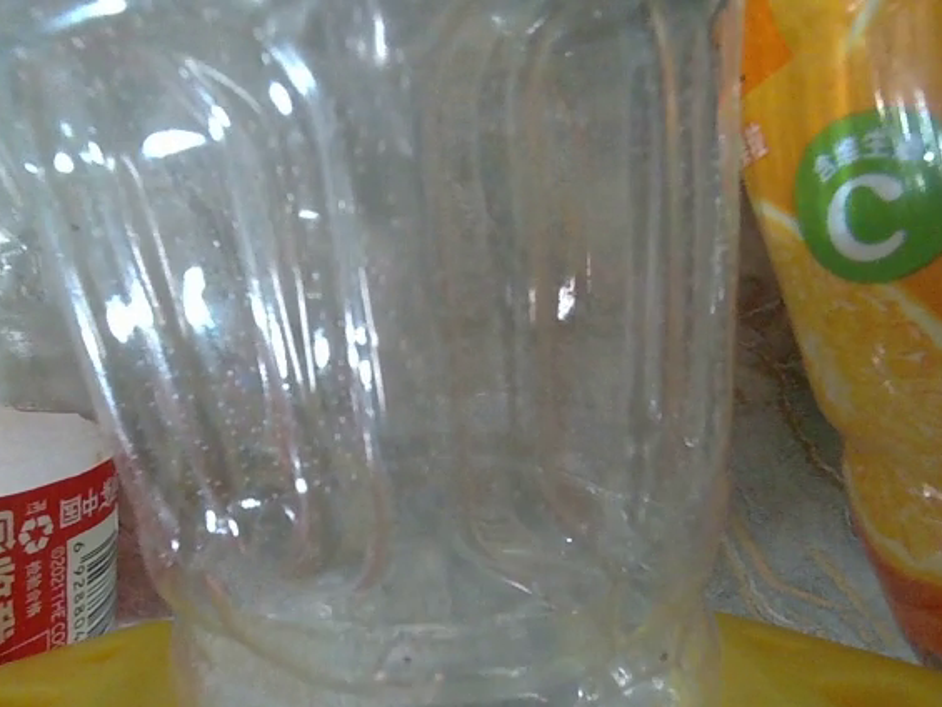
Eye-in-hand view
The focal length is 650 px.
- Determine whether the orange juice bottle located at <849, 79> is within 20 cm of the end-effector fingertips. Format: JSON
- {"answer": true}
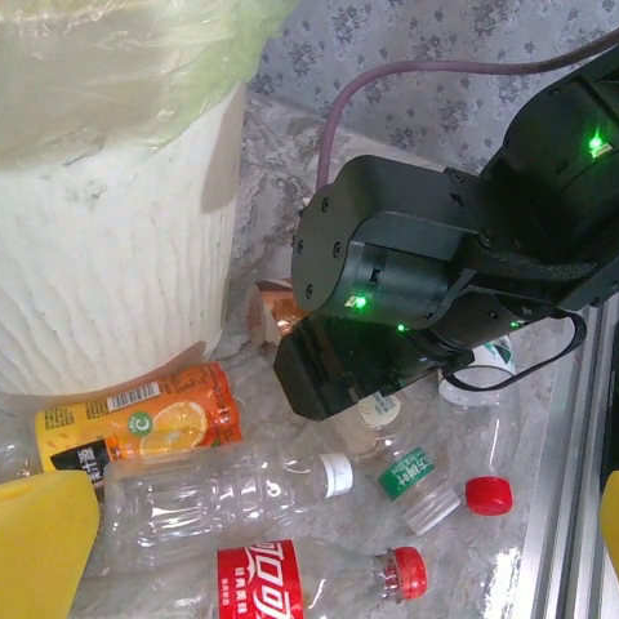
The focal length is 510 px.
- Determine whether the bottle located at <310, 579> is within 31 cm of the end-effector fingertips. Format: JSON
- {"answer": true}
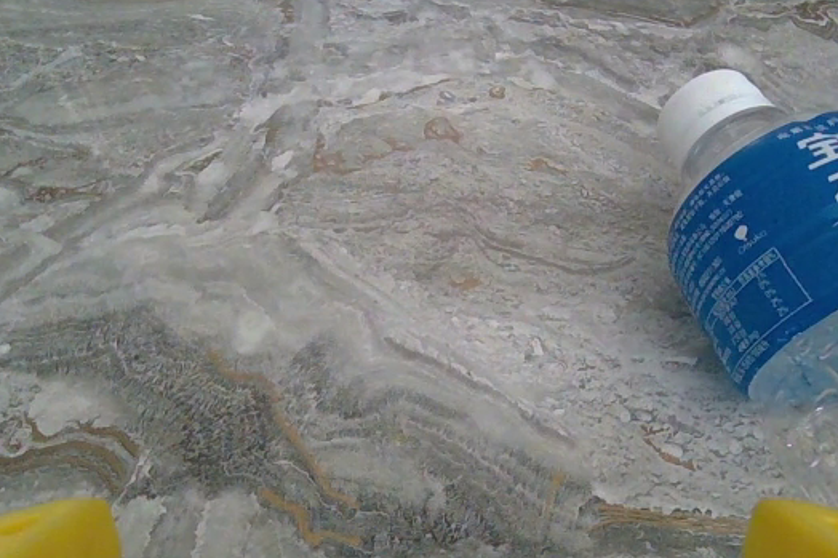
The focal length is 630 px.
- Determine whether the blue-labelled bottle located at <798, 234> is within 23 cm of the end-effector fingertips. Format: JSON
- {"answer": true}
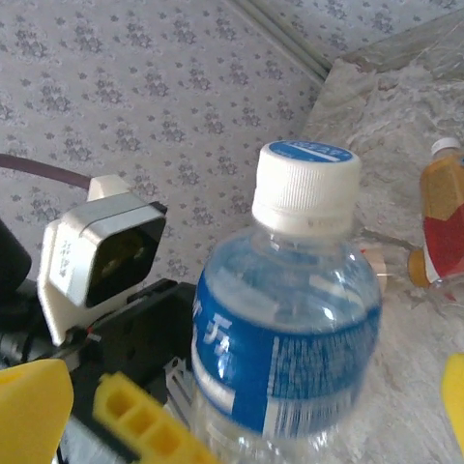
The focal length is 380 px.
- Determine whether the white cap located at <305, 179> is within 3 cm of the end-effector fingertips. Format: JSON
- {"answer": false}
